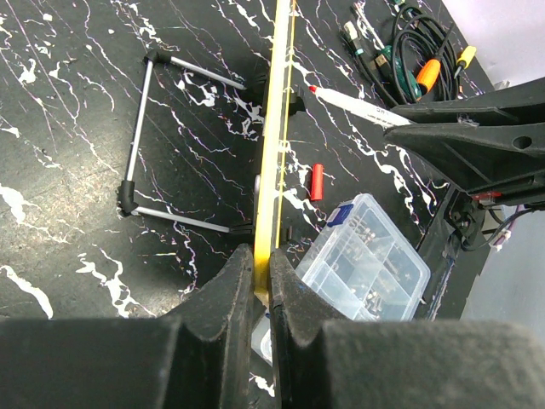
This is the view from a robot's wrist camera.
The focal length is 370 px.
- Work out how far the spot at pixel (501, 137) is from the camera's viewpoint. [centimeters] Roughly is fine.
= 22
- Out of the spot at pixel (61, 232) and the spot at pixel (325, 164), which one is the farther away?
= spot at pixel (325, 164)
- Estimate depth: the spot at pixel (494, 59). [centimeters] Roughly is fine.
= 70
- Quick one: depth of the spot at pixel (313, 158), in centimeters? Roughly is fine.
= 42
- If I'm looking through this camera, how far away is the spot at pixel (493, 252), in centimeters? Roughly is fine.
= 60
- Is it more than 21 cm from the camera to the spot at pixel (163, 170)?
= Yep
